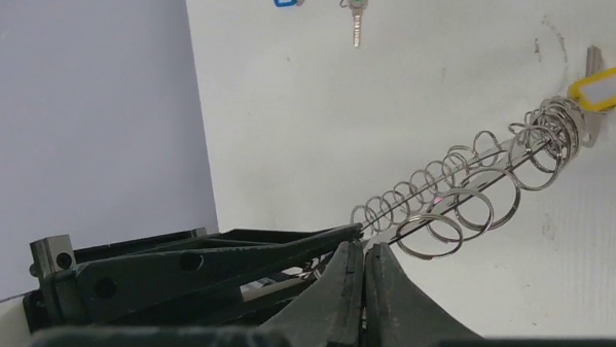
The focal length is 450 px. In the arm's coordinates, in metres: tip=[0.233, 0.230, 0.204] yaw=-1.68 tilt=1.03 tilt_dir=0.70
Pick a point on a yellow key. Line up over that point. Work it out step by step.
Yellow key: at (611, 84)
Where the gripper would land: (604, 175)
Offset right in the picture ~ -0.001 m
Offset up in the picture ~ 0.052 m
Picture right, in the arm's axes = (cos(yaw), sin(yaw)) = (cos(-1.68), sin(-1.68)) = (-0.109, -0.994)
Picture up, in the arm's axes = (-sin(yaw), cos(yaw)) = (0.994, -0.109)
Move = offset right * picture right + offset up * picture up = -0.001 * (-0.109, -0.994) + 0.052 * (0.994, -0.109) = (0.052, -0.005) m
New position = tip + move = (0.233, 0.230) + (0.052, -0.005) = (0.285, 0.225) m
Distance to move = sqrt(0.052**2 + (-0.005)**2) = 0.052 m
Already lined up (within 0.02 m)? 0.052 >= 0.02, so no
